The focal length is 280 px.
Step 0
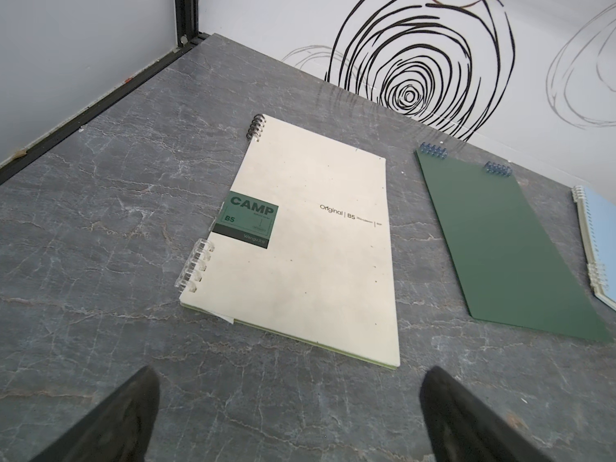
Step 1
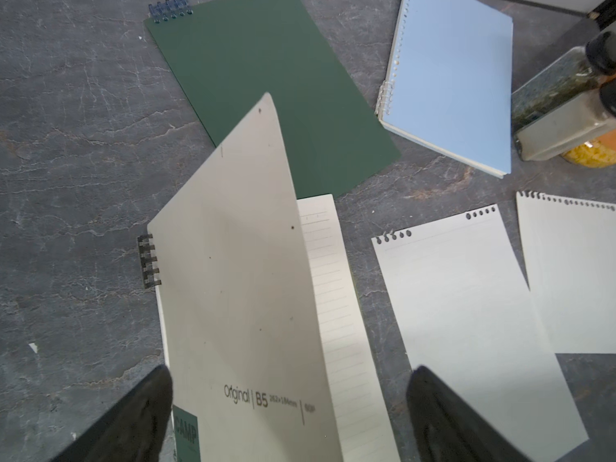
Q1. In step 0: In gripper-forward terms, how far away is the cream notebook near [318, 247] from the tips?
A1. 17.3 cm ahead.

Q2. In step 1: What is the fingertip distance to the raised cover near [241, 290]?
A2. Approximately 4.7 cm.

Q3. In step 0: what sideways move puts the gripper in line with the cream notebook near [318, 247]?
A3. 2.6 cm right.

